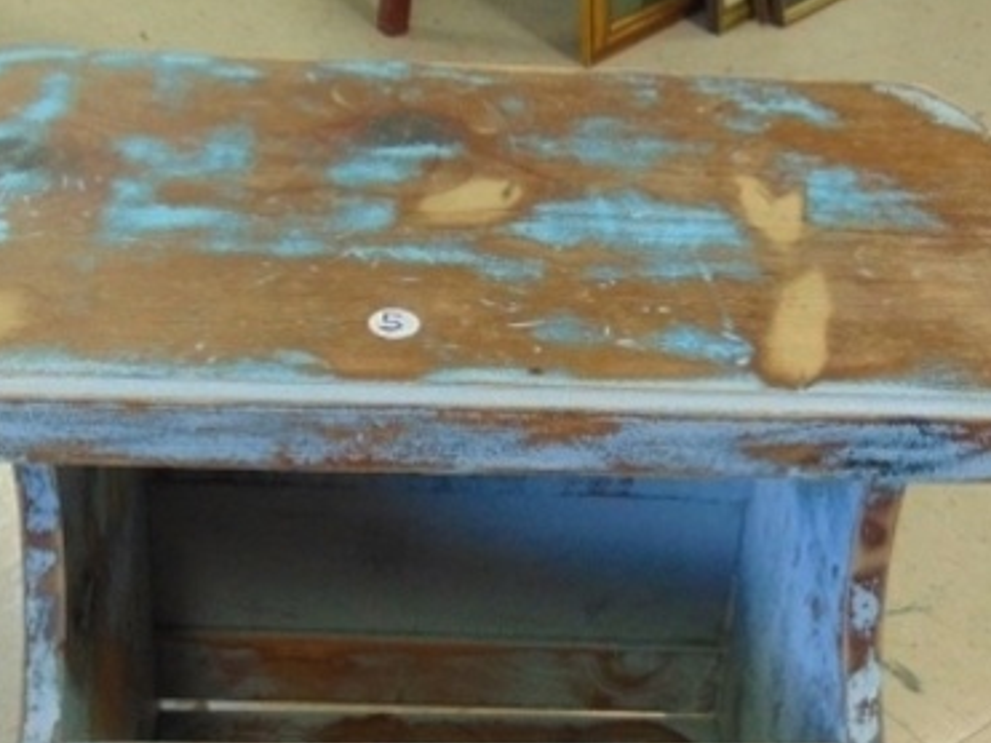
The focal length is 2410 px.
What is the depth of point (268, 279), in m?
1.000
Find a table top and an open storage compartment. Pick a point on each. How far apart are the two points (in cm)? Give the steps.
Table top: at (452, 273), depth ≈ 100.8 cm
Open storage compartment: at (450, 693), depth ≈ 137.6 cm
Offset across the image ≈ 19.8 cm
Depth offset = 137.6 - 100.8 = 36.8 cm
Straight-line distance = √(offset across the image² + depth offset²) = √(19.8² + 36.8²) = 41.8 cm
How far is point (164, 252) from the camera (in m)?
1.007
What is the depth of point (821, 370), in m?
0.977
